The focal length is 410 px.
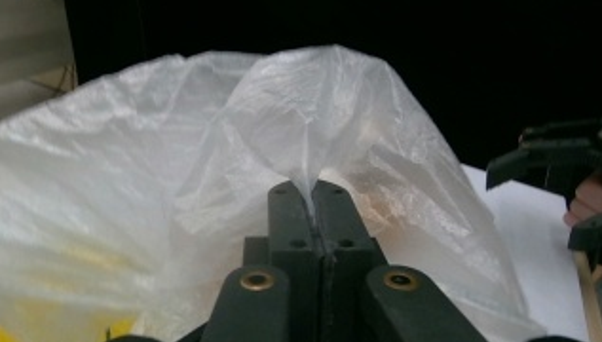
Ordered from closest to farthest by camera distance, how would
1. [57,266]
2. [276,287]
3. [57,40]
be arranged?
[276,287], [57,266], [57,40]

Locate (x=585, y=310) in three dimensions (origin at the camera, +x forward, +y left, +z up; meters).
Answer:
(0.362, -0.239, -0.118)

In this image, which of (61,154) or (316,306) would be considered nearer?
(316,306)

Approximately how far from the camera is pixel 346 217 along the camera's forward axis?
0.305ft

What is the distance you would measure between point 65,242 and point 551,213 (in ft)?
1.645

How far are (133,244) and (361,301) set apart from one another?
11.6 cm

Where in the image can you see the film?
(310,164)

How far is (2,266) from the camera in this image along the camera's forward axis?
153mm

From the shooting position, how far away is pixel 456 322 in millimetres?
62

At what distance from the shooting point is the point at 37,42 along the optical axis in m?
1.520

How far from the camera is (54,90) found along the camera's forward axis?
1944 mm

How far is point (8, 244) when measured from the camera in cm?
15.5

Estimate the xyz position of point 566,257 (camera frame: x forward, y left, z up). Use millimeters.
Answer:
(421, -259, -85)

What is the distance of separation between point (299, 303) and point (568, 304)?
0.374m

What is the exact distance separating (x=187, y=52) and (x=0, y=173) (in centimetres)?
144.6

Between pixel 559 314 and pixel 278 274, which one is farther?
pixel 559 314

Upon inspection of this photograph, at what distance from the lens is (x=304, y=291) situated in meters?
0.081

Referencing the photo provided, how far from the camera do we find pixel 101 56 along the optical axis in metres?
1.386
